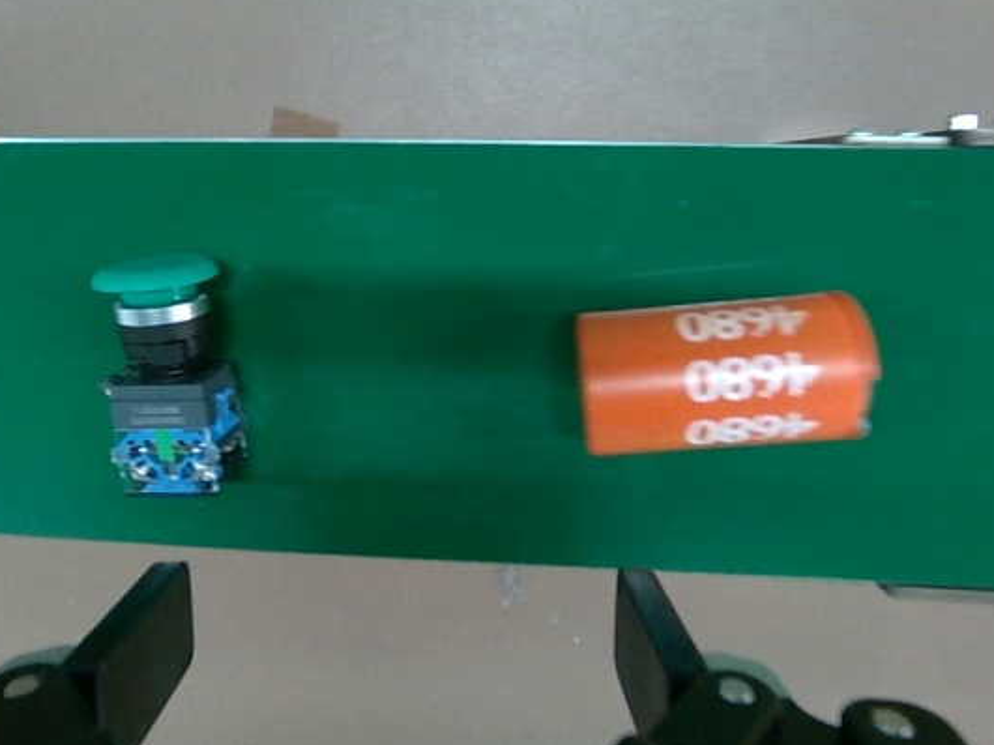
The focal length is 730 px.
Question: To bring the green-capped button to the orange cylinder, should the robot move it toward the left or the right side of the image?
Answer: right

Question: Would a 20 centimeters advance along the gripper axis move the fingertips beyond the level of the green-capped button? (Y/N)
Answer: Y.

